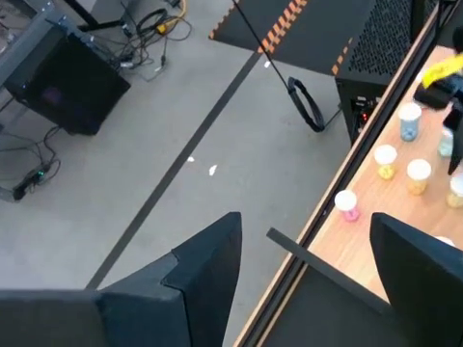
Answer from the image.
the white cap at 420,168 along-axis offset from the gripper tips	265 mm
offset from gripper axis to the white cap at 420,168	Right: 163 mm; down: 64 mm
